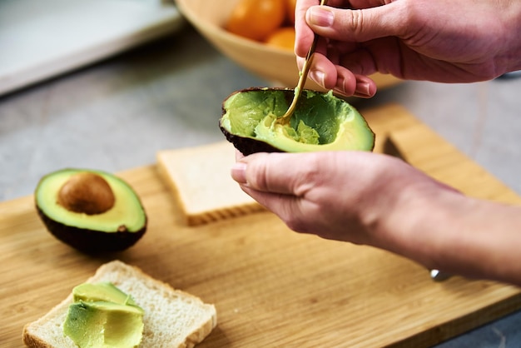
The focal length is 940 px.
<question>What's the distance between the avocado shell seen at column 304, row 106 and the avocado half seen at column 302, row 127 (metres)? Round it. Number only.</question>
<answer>0.02</answer>
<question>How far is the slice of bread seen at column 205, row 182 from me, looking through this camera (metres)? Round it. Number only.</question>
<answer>0.84</answer>
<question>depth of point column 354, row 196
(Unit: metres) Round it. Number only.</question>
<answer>0.57</answer>
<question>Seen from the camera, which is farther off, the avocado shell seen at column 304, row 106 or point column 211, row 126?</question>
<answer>point column 211, row 126</answer>
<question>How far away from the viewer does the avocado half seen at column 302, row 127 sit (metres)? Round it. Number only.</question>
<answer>0.65</answer>
